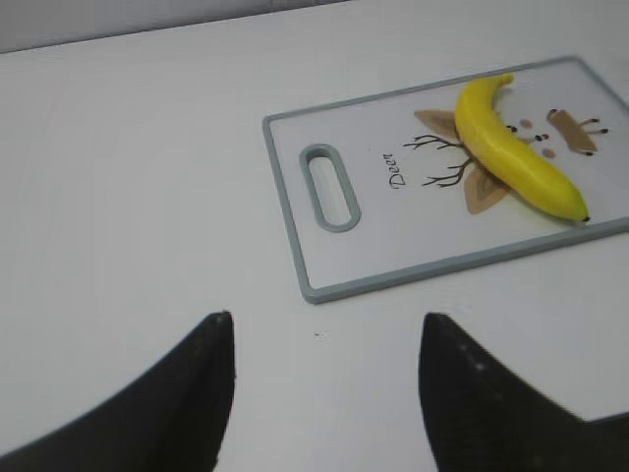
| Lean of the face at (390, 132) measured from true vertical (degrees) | 89 degrees |
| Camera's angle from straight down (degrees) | 35 degrees |
